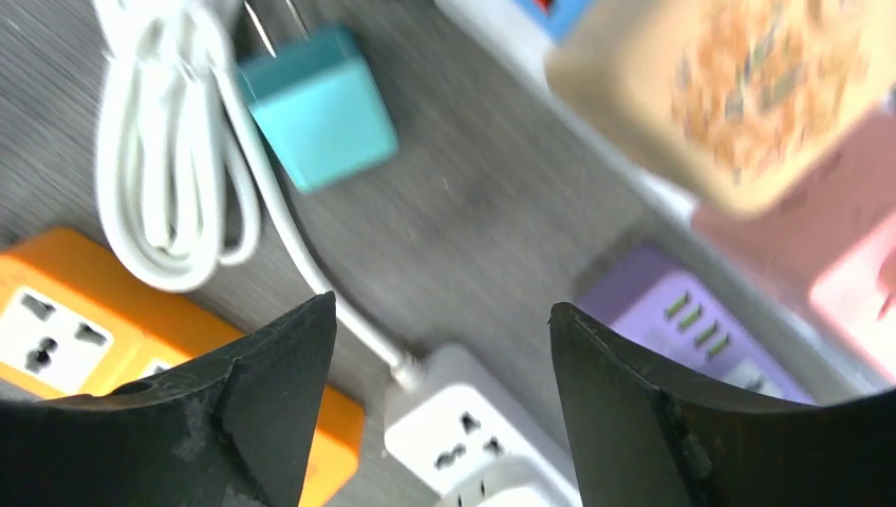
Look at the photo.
Best lateral move for the gripper to clear the teal plug: right.
The translation of the short white power strip @ (459, 425) that puts it where the teal plug @ (309, 87) is, in camera coordinates, is 5 centimeters to the left, 13 centimeters up and 5 centimeters back.
